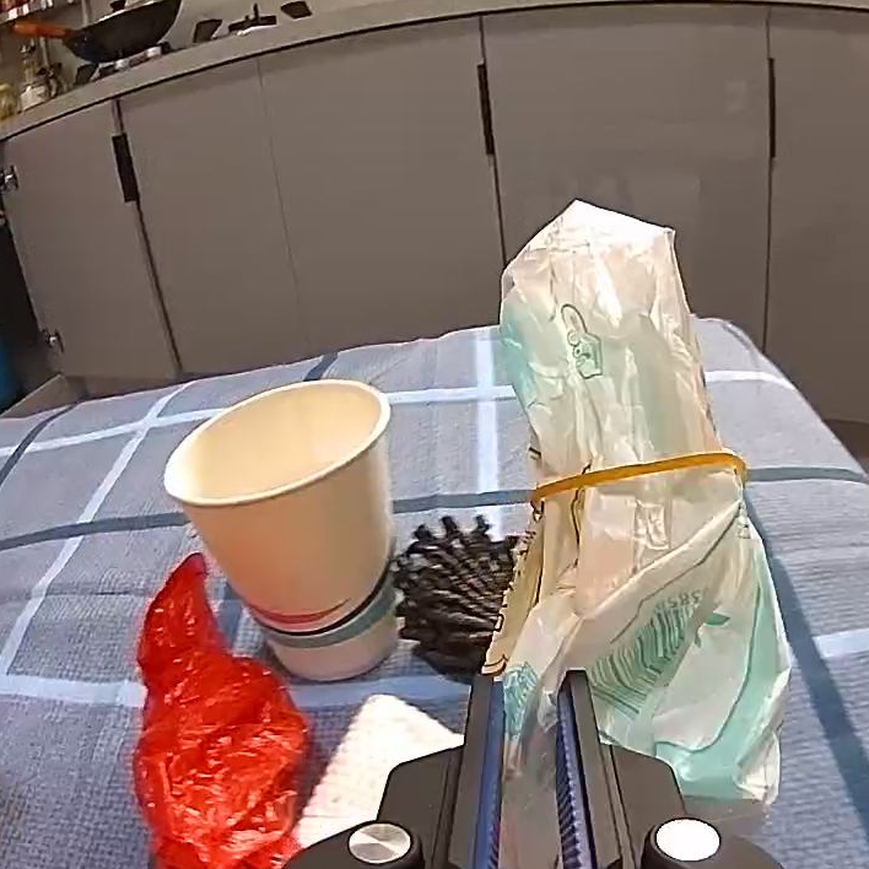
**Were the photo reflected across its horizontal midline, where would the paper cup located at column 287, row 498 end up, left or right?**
left

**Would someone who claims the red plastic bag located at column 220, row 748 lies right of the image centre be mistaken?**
yes

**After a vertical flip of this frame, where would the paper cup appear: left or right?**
left

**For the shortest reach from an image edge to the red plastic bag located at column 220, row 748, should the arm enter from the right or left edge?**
left

